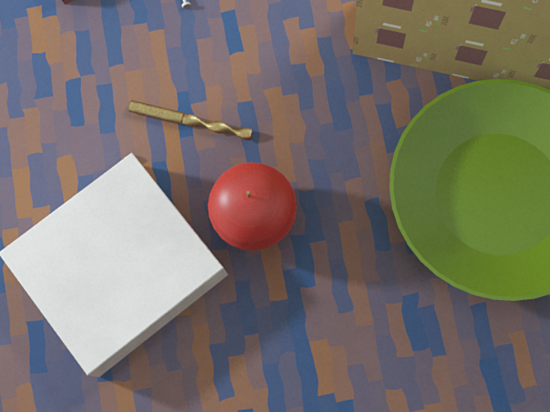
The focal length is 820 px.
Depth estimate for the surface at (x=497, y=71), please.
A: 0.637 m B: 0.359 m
A
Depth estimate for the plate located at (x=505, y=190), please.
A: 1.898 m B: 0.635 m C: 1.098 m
B
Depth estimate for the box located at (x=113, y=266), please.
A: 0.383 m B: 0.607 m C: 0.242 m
B
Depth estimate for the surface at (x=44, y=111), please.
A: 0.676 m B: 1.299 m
A
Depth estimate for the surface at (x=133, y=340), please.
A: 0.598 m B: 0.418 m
A
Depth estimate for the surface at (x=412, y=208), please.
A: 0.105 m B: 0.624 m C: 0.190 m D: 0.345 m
B
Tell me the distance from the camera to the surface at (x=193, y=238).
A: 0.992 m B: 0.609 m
B
